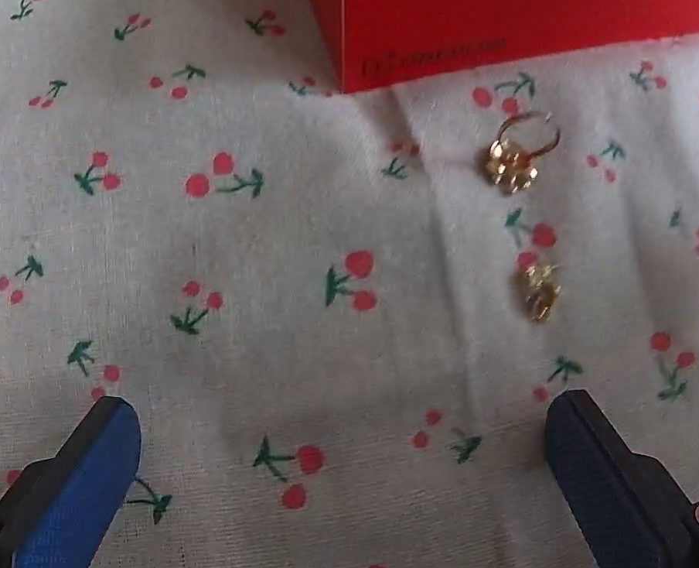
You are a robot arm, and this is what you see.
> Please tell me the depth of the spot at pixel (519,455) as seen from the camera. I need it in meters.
Around 0.114 meters.
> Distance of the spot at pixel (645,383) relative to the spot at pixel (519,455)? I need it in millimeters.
The distance is about 36 millimeters.
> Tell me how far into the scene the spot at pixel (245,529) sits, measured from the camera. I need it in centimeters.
Close to 11.0 centimeters.
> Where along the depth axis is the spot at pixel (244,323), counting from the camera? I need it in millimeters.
Maybe 125 millimeters.
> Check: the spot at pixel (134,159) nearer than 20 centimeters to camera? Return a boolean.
true
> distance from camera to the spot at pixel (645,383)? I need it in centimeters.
Close to 12.0 centimeters.
